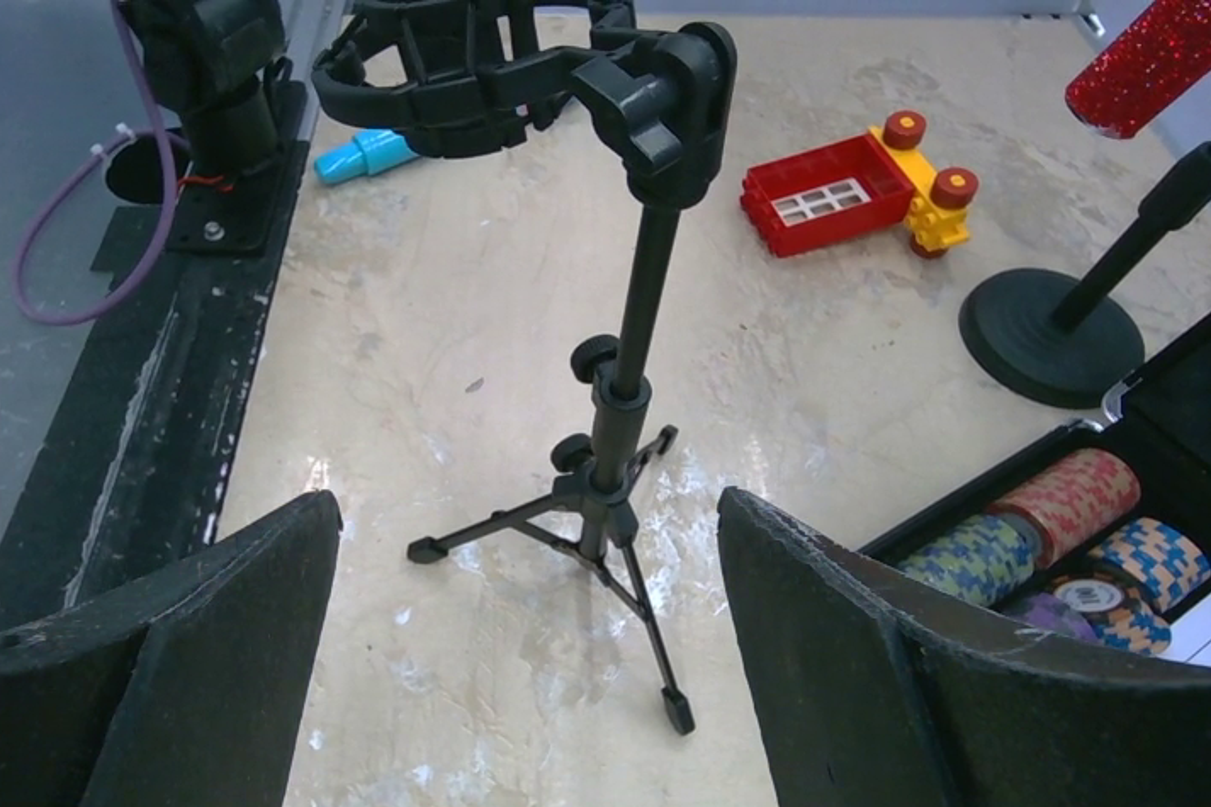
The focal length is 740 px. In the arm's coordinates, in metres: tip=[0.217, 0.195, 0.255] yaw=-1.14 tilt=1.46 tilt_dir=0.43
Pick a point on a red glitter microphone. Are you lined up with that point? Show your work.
Red glitter microphone: pixel (1176, 43)
Going straight down, the gripper lands at: (520, 787)
Offset right in the image ≈ 0.282 m
Offset up in the image ≈ 0.252 m
Image right, in the arm's axes = (cos(yaw), sin(yaw)) = (cos(-1.14), sin(-1.14)) = (0.418, -0.909)
Image up, in the arm's axes = (-sin(yaw), cos(yaw)) = (0.909, 0.418)
Move = offset right · image right + offset up · image up = 0.282 · (0.418, -0.909) + 0.252 · (0.909, 0.418) = (0.347, -0.151) m
Target = tip + move = (0.217, 0.195) + (0.347, -0.151) = (0.564, 0.044) m
Length of the move = √(0.347² + (-0.151)²) = 0.378 m
Lined up (within 0.02 m)? 0.378 ≥ 0.02, so no
